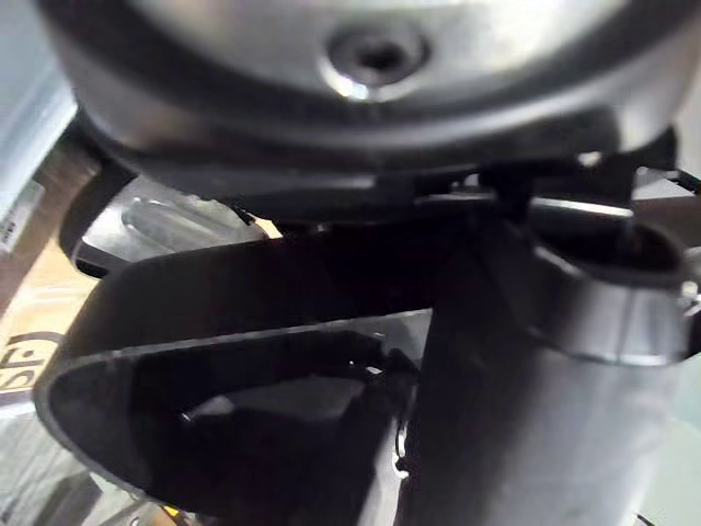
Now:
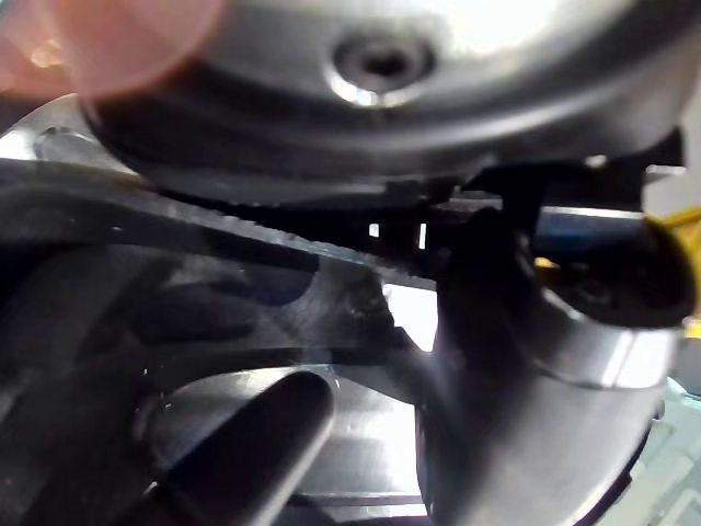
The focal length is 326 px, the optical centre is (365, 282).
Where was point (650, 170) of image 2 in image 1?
on the gripper
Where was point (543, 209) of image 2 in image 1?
on the gripper
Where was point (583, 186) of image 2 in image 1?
on the gripper
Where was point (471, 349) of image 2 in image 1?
on the gripper
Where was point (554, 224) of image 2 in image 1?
moved
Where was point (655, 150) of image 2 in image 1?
on the gripper
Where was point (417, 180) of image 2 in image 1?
on the gripper
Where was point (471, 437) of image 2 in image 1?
on the gripper
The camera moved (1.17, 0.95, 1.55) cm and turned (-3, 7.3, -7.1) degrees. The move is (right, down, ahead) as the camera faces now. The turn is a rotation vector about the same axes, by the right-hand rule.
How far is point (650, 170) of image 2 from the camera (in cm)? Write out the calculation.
Match in image 1: it moves with the camera, so can't triangulate
Depth by eye ≈ 5.0 cm
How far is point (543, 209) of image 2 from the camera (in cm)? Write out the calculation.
Match in image 1: it moves with the camera, so can't triangulate
Depth by eye ≈ 4.8 cm
